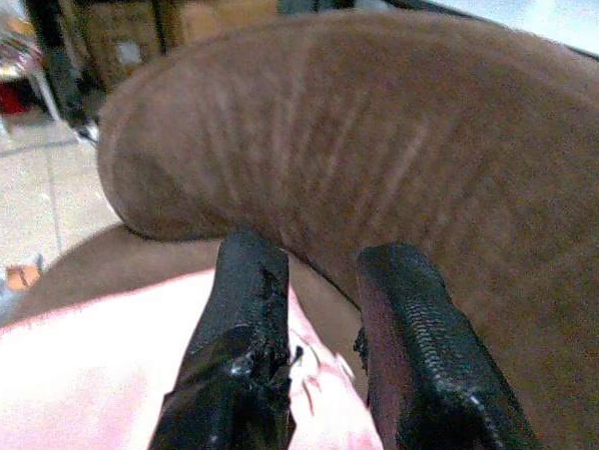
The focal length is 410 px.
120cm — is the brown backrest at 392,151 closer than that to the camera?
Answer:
Yep.
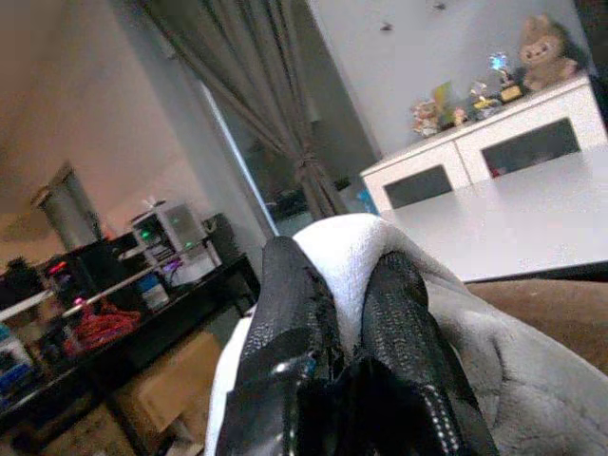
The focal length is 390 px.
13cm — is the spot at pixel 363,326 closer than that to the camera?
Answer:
Yep.
